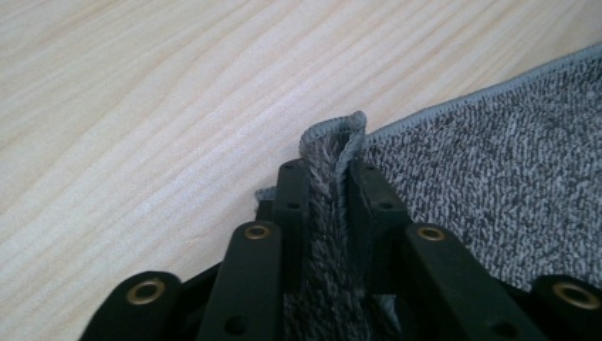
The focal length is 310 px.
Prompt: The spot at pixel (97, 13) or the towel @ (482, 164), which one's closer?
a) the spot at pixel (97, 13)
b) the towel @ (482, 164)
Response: b) the towel @ (482, 164)

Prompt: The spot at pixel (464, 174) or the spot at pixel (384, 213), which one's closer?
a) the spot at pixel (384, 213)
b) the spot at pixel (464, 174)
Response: a) the spot at pixel (384, 213)

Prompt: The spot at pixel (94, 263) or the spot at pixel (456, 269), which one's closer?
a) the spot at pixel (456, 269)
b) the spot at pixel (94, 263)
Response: a) the spot at pixel (456, 269)

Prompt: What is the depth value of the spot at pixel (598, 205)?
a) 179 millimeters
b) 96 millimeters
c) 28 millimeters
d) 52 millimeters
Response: b) 96 millimeters

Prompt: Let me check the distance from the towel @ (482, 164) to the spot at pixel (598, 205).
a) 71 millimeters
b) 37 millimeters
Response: b) 37 millimeters

